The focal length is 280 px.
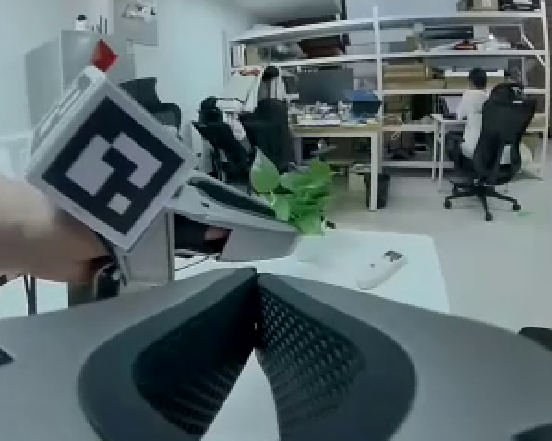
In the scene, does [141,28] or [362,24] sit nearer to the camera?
[141,28]

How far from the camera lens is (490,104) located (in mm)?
1715

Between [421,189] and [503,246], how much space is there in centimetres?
112.8

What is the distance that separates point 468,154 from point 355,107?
1.100 meters

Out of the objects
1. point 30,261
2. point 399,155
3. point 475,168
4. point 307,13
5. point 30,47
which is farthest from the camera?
point 307,13

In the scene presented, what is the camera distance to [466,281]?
1533 mm

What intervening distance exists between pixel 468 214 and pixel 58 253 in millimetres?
2657

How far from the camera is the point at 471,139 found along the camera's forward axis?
2044 millimetres

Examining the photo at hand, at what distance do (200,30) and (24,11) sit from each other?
1992mm

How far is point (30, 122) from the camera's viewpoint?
4.396 ft

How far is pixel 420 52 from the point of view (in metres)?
2.426

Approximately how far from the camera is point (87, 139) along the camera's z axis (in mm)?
105

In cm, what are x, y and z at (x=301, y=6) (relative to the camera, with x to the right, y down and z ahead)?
(45.5, -325.3, 344.8)

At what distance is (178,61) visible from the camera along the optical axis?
7.280 feet

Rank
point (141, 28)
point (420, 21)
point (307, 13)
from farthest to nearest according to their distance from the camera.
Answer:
point (307, 13)
point (420, 21)
point (141, 28)

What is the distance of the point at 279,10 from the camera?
11.619ft

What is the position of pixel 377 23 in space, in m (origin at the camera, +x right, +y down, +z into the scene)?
(1.143, -2.026, 2.380)

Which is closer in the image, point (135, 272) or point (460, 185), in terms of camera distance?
point (135, 272)

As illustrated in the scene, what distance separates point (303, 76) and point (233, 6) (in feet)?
5.796

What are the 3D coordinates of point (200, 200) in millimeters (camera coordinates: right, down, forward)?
(-47, -11, 170)

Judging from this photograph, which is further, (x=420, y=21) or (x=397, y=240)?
(x=420, y=21)

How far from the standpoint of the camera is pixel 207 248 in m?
0.179

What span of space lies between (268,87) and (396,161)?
204.3 cm
